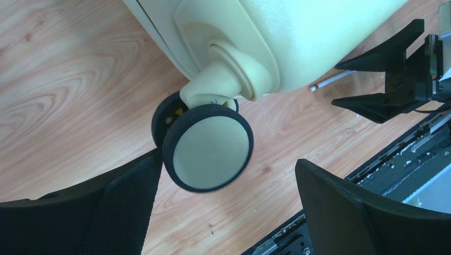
For a two-finger grasp, how wide is the wheel at pixel column 209, row 139? Round it.
Looks like 5cm.

